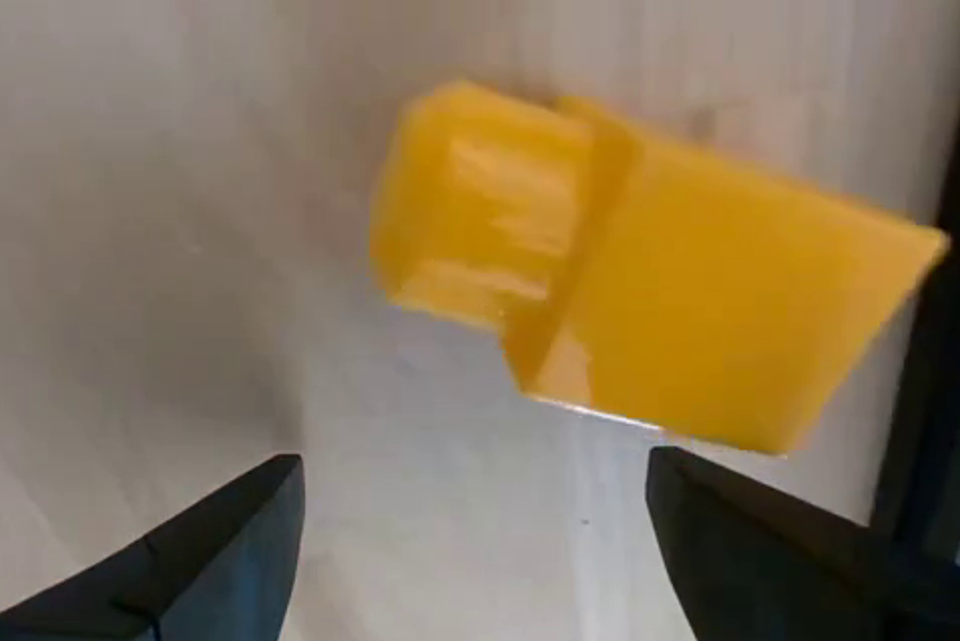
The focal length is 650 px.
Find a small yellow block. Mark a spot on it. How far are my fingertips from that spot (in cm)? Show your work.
Where the fingertips would meet: at (469, 475), depth ≈ 10.9 cm
Small yellow block: at (685, 288), depth ≈ 7.5 cm
Ahead = object depth - fingertip depth = 7.5 - 10.9 = -3.4 cm
Right of the fingertips ≈ 2.2 cm
Down from the fingertips ≈ -2.7 cm
Distance = sqrt(ahead^2 + right^2 + down^2) = sqrt((-3.4)^2 + 2.2^2 + (-2.7)^2) = 4.9 cm
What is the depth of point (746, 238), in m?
0.073
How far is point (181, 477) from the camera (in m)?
0.120
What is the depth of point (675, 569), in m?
0.089
